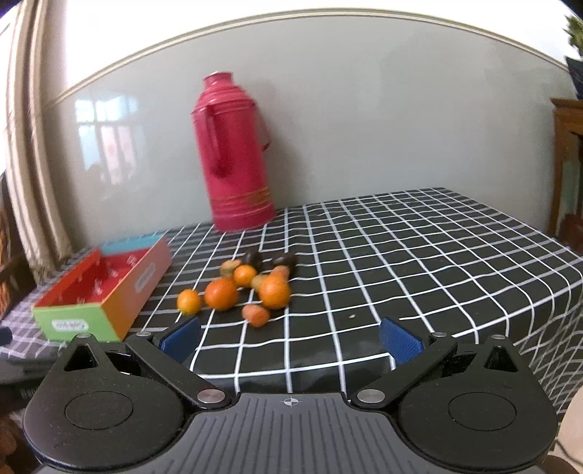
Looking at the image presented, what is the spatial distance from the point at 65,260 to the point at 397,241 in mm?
939

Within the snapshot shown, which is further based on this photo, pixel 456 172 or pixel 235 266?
pixel 456 172

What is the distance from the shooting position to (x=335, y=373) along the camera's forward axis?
0.21 meters

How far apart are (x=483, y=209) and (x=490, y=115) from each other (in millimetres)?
419

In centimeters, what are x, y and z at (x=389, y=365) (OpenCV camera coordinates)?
(8.6, 9.9, 21.3)

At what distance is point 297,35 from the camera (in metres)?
0.54

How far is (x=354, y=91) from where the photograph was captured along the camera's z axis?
60.2 cm

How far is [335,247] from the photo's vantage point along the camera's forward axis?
0.43 meters

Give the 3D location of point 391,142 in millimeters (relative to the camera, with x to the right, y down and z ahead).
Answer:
(268, -294, 652)

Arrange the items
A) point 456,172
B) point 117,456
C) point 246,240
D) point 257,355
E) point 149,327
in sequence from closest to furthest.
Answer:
point 117,456, point 257,355, point 149,327, point 246,240, point 456,172

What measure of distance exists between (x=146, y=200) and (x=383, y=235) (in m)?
0.63

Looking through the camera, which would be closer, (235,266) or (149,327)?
(149,327)

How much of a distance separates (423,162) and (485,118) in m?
0.30

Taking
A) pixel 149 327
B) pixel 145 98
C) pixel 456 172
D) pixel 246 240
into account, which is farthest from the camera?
pixel 456 172

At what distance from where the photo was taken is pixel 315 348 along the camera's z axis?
0.24 meters

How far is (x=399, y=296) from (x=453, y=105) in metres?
0.67

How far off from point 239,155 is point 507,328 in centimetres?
53.6

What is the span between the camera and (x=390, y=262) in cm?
35.9

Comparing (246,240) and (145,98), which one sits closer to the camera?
(246,240)

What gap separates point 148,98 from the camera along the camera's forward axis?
1.915ft

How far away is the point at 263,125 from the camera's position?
0.57 m

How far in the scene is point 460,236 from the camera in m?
0.39

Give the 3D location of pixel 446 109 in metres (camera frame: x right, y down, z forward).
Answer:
(0.448, -0.409, 0.611)
